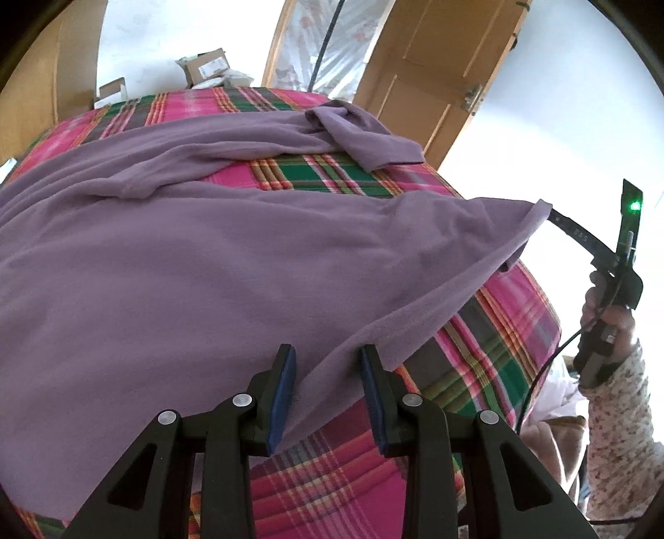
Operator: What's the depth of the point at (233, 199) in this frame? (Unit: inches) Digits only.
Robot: 6.8
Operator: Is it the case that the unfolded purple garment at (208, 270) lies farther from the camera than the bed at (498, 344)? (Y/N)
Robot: N
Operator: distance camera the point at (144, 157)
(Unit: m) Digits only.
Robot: 0.171
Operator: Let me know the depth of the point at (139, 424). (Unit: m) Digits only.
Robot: 0.079
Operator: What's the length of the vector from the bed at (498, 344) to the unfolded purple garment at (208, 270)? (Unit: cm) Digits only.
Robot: 22.5
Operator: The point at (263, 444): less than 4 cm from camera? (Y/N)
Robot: N
